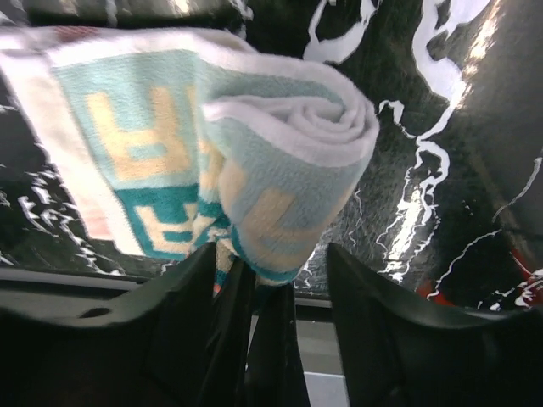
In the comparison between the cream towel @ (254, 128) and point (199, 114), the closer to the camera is the cream towel @ (254, 128).
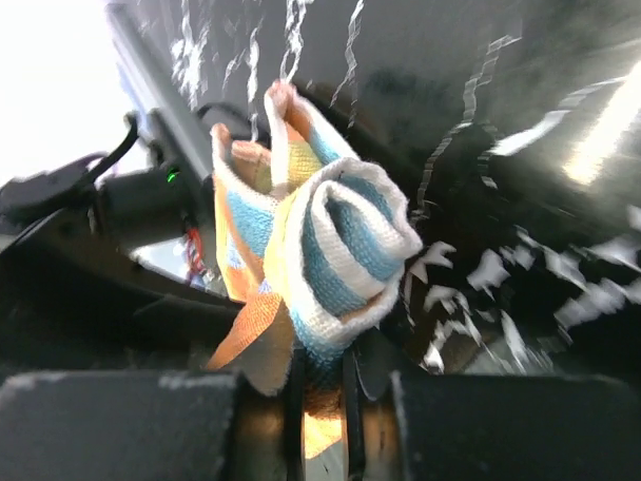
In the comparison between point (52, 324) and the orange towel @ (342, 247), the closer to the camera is the orange towel @ (342, 247).
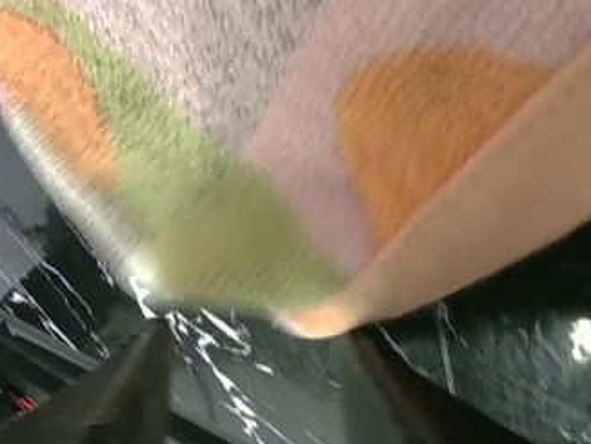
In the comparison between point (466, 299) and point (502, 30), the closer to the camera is point (502, 30).
